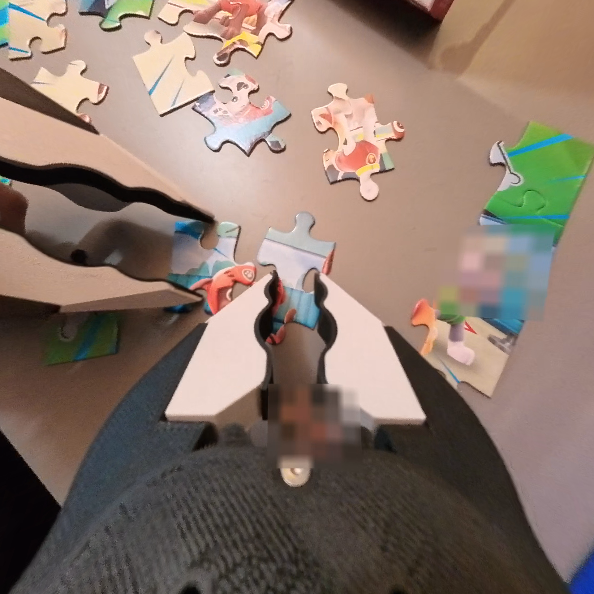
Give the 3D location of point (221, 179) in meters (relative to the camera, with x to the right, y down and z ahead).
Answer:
(-0.052, -0.081, 0.171)

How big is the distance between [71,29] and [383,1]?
0.24 m

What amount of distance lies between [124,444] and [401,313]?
0.14m

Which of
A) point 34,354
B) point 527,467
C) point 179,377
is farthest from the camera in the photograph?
point 34,354

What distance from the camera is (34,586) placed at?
4.0cm

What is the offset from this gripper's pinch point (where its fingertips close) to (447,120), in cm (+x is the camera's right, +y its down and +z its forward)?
(10.1, -10.4, 1.5)

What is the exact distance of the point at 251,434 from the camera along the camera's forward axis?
145 millimetres

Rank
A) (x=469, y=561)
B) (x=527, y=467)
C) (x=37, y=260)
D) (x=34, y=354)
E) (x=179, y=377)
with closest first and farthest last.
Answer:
(x=469, y=561), (x=179, y=377), (x=37, y=260), (x=527, y=467), (x=34, y=354)

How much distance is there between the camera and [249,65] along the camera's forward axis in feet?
0.60

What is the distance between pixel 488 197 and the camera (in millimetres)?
158

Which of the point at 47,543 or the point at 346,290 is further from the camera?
the point at 346,290

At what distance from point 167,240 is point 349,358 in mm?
146

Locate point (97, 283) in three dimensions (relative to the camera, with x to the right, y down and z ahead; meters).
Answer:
(-0.091, -0.006, 0.114)

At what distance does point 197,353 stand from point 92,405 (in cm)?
12.6

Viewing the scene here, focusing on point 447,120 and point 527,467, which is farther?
point 447,120

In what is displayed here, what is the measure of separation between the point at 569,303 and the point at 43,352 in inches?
12.68

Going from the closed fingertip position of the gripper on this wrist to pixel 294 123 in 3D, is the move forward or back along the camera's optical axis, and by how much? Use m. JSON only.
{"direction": "forward", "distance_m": 0.022}

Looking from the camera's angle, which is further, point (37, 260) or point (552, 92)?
point (552, 92)

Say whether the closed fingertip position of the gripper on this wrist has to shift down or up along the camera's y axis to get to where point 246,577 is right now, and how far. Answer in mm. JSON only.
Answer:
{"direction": "down", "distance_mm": 57}

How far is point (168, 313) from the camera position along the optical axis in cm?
15.9

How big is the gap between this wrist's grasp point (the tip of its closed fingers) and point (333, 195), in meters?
0.06

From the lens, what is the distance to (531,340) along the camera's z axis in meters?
0.14

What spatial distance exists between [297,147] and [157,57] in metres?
0.13

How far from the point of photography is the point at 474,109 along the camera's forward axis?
16.8 cm

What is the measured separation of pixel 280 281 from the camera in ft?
0.52

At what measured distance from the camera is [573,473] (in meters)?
0.13

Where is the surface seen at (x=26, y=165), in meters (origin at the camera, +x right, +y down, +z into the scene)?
(-0.110, -0.054, 0.102)
